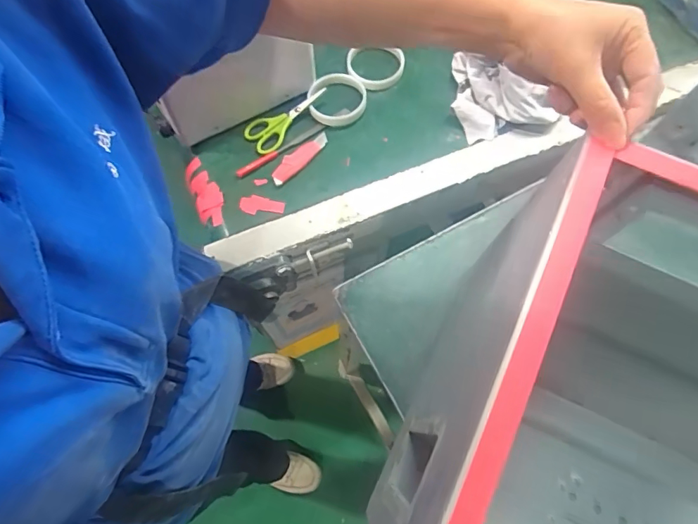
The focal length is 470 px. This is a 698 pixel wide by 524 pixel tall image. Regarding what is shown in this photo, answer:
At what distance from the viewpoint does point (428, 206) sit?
0.631 metres

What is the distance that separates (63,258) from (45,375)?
5.5 centimetres

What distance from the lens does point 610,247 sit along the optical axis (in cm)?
38.7

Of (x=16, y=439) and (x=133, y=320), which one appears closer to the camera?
(x=16, y=439)

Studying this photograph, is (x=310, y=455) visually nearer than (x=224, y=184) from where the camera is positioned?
No

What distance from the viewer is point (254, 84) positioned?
746 mm

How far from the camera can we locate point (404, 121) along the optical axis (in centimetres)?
66.1

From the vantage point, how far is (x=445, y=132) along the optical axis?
65.4 centimetres

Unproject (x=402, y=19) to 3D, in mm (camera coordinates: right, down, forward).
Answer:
(36, -166, 319)

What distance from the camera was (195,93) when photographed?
777mm

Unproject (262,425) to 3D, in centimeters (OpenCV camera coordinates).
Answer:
(-22.5, 42.6, 121.9)

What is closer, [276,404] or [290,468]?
[290,468]

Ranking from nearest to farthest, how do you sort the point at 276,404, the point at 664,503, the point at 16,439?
the point at 16,439 < the point at 664,503 < the point at 276,404

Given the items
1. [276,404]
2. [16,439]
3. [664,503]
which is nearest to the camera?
[16,439]

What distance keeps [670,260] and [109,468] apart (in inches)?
16.77

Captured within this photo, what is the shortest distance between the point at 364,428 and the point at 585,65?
3.637ft

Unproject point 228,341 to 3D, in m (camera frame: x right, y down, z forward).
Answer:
(-0.122, 0.080, 0.471)

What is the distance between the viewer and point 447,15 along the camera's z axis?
0.307m

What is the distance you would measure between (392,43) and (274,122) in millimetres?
336

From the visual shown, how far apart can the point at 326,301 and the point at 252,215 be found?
0.264 m

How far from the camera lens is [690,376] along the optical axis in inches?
22.02

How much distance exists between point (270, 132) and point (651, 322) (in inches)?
20.45

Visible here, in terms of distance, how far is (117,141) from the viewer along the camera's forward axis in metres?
0.286
